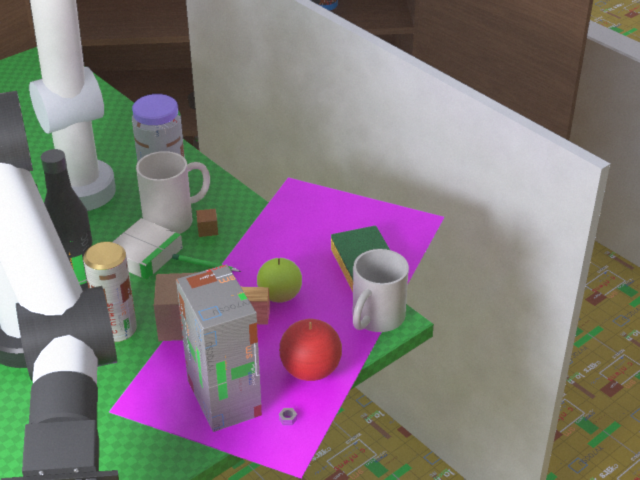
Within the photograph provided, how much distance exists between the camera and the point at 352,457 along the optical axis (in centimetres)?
222.2

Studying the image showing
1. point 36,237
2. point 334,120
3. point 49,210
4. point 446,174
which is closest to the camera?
point 36,237

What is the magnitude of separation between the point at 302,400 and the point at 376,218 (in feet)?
1.25

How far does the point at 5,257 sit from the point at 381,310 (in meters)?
0.50

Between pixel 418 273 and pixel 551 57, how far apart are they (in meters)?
0.60

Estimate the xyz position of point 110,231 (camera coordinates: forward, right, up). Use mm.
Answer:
(1611, -311, 13)

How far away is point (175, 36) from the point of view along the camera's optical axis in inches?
98.26

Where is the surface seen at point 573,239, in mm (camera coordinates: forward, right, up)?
(1646, 384, 1)

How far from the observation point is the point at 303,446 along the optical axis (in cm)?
129.2

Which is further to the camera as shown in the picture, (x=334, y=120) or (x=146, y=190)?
(x=334, y=120)

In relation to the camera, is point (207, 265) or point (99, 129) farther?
point (99, 129)

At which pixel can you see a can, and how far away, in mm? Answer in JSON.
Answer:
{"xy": [115, 284], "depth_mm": 1366}

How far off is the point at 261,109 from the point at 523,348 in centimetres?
72.7

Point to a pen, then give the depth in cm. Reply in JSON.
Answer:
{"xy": [200, 262], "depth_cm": 154.3}

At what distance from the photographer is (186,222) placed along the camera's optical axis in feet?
5.27

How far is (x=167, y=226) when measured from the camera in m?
1.59

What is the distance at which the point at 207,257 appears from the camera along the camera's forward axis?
156.5 cm

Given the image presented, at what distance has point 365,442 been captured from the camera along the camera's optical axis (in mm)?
2253

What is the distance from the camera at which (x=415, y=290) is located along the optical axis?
6.673 feet
